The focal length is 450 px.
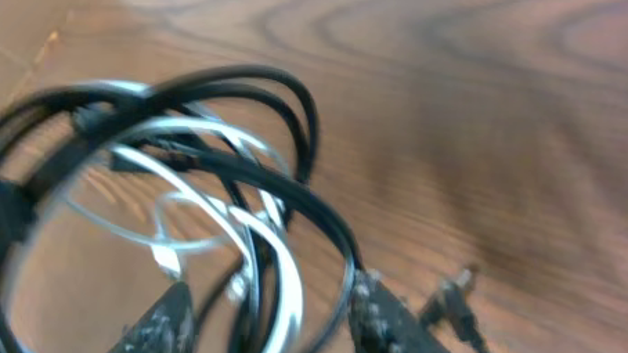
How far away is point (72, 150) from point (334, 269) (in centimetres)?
23.4

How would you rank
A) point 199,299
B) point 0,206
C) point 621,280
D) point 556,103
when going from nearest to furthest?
point 0,206 < point 621,280 < point 556,103 < point 199,299

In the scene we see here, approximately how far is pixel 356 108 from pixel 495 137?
11.2 cm

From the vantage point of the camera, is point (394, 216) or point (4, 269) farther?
point (394, 216)

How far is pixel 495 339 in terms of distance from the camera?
26.5 cm

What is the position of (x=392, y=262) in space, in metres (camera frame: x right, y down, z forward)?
(0.051, 0.057, 0.311)

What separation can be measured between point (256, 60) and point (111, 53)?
0.305 meters

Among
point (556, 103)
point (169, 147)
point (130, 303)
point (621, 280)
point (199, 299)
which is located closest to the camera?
point (169, 147)

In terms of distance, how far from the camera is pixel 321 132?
15.25 inches

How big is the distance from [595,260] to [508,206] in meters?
0.052

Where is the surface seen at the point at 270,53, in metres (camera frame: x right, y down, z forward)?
(-0.046, -0.129, 0.464)

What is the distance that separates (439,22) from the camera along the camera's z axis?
1.237ft

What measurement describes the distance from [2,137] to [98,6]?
2.416 feet

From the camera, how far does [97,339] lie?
407mm

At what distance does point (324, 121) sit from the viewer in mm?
390

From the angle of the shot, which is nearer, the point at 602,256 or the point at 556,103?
the point at 602,256

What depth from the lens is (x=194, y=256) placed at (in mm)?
394

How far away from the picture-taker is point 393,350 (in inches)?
2.70

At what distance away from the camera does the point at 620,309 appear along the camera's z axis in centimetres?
24.8

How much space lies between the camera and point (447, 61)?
358 mm

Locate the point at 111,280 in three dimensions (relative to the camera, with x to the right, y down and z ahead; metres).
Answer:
(-0.203, 0.104, 0.432)

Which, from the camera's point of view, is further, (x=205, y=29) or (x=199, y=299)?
(x=205, y=29)

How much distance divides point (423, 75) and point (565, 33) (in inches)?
3.76
